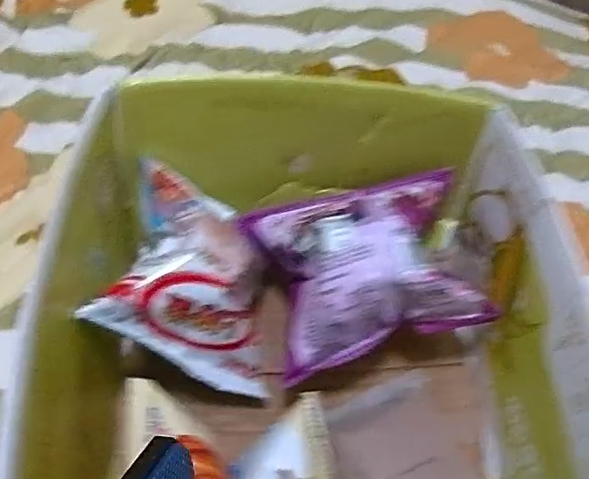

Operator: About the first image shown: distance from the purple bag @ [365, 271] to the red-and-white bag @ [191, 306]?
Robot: 3.5 inches.
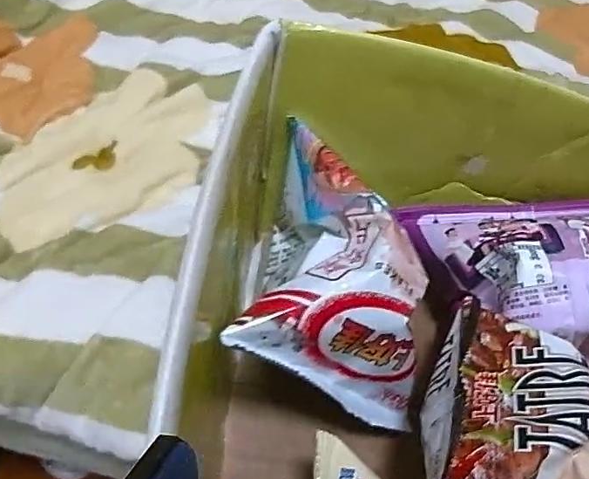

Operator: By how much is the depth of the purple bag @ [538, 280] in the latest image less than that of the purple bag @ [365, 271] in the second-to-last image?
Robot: 2.2 inches.
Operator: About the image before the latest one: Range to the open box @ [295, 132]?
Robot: 12.7 inches.
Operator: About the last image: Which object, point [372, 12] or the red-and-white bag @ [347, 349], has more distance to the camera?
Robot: Point [372, 12].
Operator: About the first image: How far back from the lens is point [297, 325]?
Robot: 11.2 inches.
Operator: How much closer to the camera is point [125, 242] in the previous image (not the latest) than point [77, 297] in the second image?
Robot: 5.2 inches.
